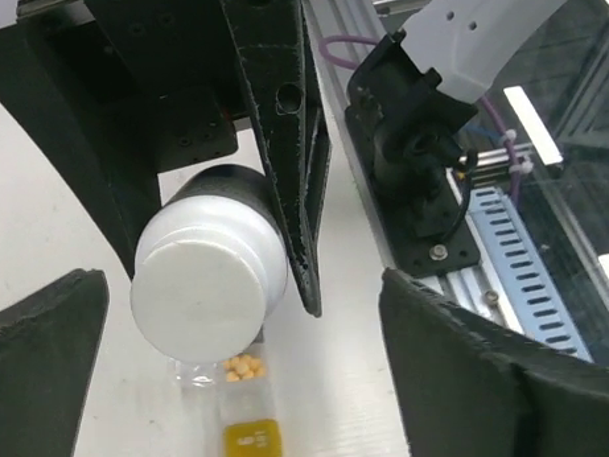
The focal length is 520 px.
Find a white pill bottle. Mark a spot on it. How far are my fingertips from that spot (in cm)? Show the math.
Where the fingertips would meet: at (240, 283), depth ≈ 14.9 cm
White pill bottle: at (210, 275), depth ≈ 14.4 cm
Forward = object depth - fingertip depth = 14.4 - 14.9 = -0.5 cm
Right of the fingertips ≈ -0.8 cm
Down from the fingertips ≈ -0.3 cm
Total distance = √(forward² + right² + down²) = √((-0.5)² + (-0.8)² + (-0.3)²) = 1.0 cm
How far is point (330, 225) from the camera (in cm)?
47.4
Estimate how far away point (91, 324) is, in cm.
14.0
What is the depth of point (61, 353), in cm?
11.6
